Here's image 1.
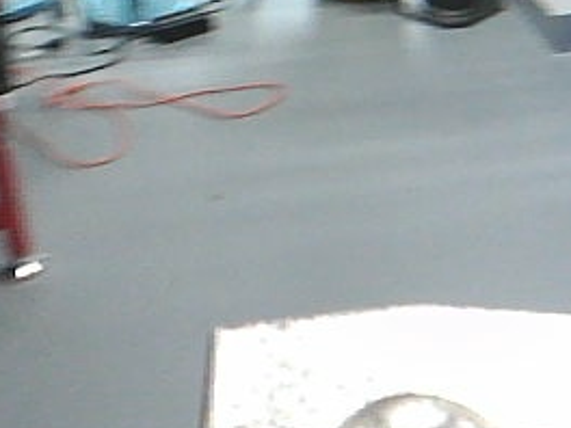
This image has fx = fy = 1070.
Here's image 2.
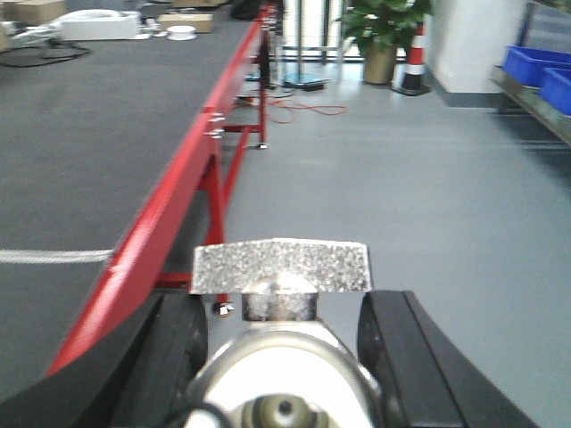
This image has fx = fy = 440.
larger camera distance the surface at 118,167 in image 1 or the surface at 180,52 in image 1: the surface at 180,52 in image 1
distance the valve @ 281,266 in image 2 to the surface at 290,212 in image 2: 2.0 m
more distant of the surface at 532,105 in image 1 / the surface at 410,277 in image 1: the surface at 532,105 in image 1
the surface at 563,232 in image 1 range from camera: 2.1 m
